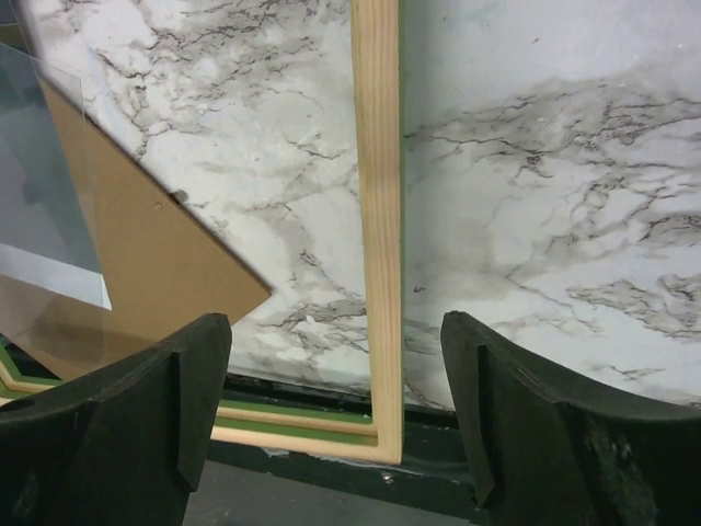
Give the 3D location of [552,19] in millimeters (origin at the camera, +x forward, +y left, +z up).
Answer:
(164, -77, 95)

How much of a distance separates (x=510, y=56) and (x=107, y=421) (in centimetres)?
18.6

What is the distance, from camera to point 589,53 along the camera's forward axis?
0.166 meters

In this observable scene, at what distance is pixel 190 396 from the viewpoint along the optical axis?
0.367 ft

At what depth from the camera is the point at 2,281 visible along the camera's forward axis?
0.378 meters

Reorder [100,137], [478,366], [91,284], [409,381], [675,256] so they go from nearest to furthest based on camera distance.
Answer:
[478,366], [675,256], [100,137], [409,381], [91,284]

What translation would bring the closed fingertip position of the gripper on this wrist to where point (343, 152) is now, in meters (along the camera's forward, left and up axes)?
(0.071, -0.001, 0.077)

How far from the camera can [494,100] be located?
0.186 meters

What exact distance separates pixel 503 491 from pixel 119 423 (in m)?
0.080

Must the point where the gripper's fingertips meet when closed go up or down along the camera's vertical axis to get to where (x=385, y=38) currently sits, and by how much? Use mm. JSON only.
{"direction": "up", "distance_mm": 104}

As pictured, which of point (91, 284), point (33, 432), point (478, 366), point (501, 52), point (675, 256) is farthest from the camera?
point (91, 284)

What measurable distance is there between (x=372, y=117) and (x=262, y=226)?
0.115 metres

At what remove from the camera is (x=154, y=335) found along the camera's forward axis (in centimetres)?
35.4

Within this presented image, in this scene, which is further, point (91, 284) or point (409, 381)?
point (91, 284)

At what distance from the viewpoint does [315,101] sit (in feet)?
0.686

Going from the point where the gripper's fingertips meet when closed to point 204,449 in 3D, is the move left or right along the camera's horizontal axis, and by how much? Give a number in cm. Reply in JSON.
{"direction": "left", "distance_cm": 3.7}

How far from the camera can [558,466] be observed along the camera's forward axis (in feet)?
0.224

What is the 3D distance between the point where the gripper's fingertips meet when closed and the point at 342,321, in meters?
0.141

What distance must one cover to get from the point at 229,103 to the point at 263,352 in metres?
0.187

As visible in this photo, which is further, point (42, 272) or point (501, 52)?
point (42, 272)

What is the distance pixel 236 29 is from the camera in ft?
0.657

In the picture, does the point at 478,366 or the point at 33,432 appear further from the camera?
the point at 478,366

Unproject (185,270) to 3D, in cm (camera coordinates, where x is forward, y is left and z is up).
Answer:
(29.8, 11.6, -0.3)

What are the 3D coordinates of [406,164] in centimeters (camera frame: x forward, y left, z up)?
(21.4, -2.7, 5.0)

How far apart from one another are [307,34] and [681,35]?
5.79 inches

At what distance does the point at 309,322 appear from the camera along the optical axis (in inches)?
11.75
